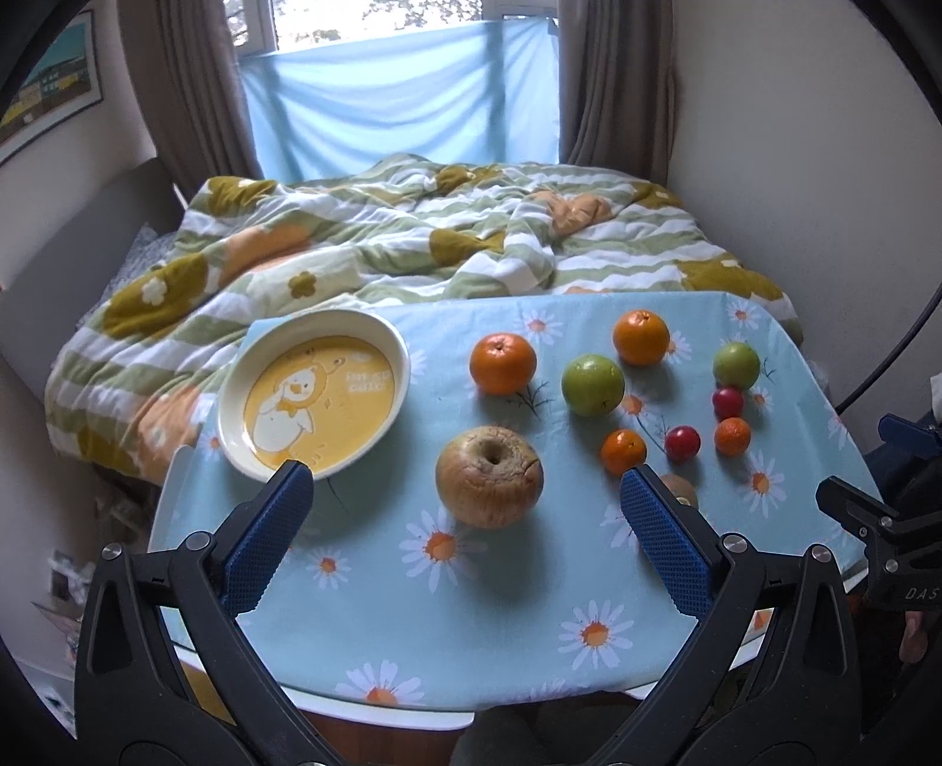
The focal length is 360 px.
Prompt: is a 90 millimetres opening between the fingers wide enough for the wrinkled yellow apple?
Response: yes

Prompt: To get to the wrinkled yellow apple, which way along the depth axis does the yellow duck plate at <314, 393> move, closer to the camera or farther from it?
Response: closer

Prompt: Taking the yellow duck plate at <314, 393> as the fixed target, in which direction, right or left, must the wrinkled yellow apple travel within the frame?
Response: left

